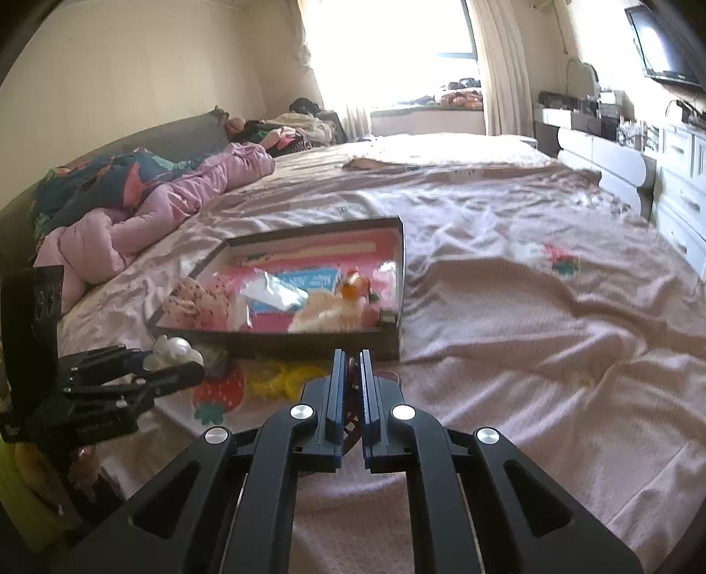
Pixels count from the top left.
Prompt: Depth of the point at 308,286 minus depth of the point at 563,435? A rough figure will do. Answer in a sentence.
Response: In this image, the point at 308,286 is behind the point at 563,435 by roughly 213 mm.

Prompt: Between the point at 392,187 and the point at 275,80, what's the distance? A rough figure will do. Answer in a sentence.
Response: distance from the point at 392,187 to the point at 275,80 is roughly 2962 mm

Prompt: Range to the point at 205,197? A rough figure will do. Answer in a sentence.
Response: Seen from the camera, the point at 205,197 lies at a depth of 966 mm.

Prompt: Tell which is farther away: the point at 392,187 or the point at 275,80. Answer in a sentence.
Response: Comparing the point at 275,80 and the point at 392,187, the more distant object is the point at 275,80.

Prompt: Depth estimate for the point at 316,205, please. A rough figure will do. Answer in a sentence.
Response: The distance from the camera to the point at 316,205 comes out to 610 mm.

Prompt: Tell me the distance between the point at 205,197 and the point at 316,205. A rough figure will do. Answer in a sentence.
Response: The estimated distance from the point at 316,205 to the point at 205,197 is 658 mm.

